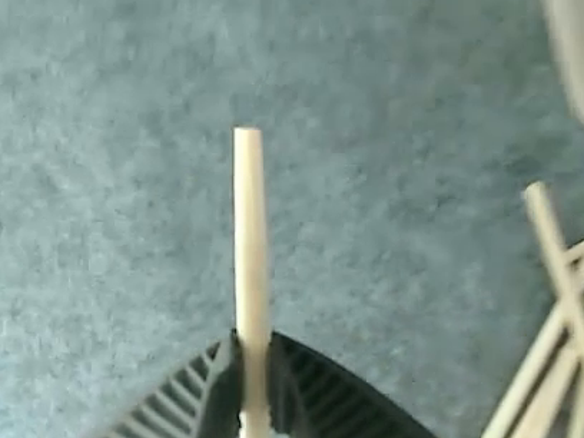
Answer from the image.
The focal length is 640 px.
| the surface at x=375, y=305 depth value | 9.5in |
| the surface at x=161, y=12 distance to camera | 9.8in |
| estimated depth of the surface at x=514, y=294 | 9.3in |
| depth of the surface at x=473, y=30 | 9.4in |
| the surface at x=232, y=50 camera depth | 9.7in |
